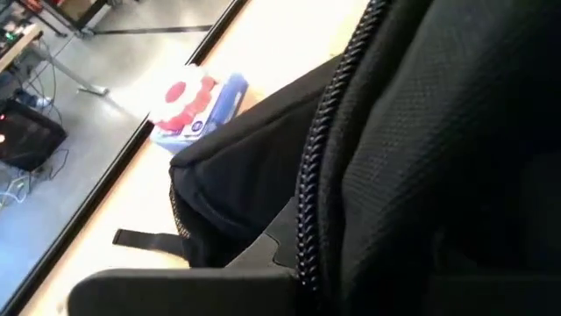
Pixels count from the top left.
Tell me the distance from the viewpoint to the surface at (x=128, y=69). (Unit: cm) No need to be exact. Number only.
276

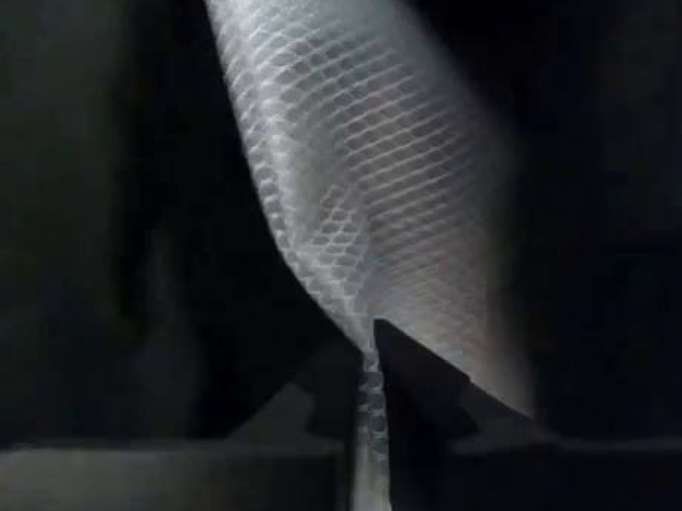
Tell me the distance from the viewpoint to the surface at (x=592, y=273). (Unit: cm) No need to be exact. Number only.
14

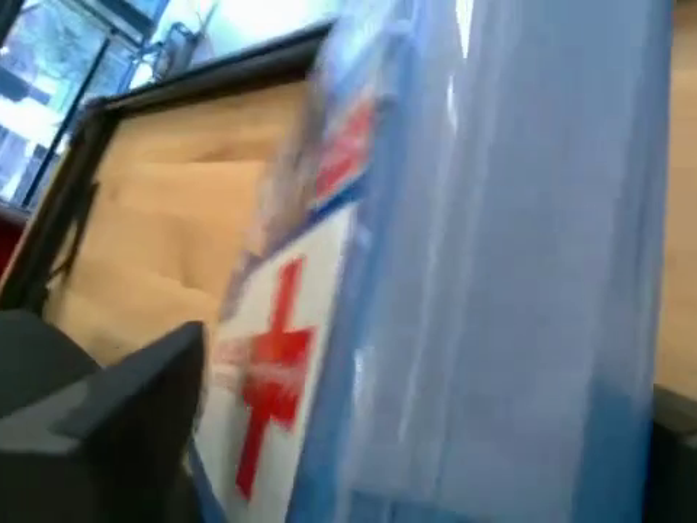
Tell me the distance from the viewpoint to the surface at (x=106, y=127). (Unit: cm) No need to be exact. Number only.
49

